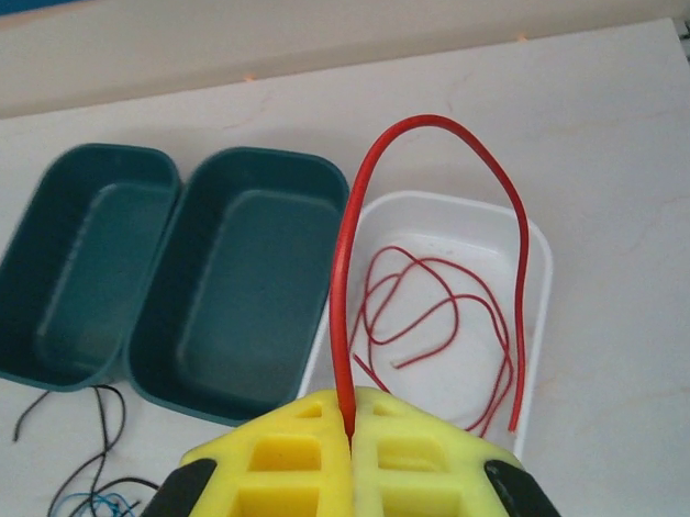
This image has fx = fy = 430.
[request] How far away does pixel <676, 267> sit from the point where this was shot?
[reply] Maybe 0.373 m.
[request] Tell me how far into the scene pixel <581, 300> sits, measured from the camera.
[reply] It's 0.378 m away.
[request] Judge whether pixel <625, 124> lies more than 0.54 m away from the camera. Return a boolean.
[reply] False
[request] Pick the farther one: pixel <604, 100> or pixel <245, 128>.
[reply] pixel <245, 128>
